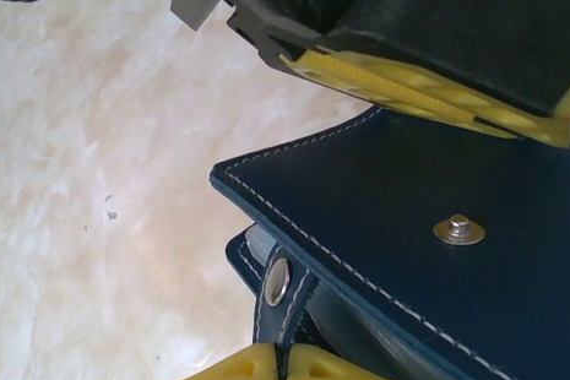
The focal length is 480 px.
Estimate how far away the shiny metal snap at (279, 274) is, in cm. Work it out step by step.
Real size ≈ 1.0 cm
Endpoints: (270, 305), (284, 258)
Apparent size = sqrt((284 - 270)^2 + (305 - 258)^2) = 49 px
Distance = focal length * real size / apparent size = 480 * 1.0 / 49 = 9.8 cm
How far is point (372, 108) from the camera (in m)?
0.137
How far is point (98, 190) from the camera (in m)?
0.203
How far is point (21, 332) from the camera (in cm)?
18.7
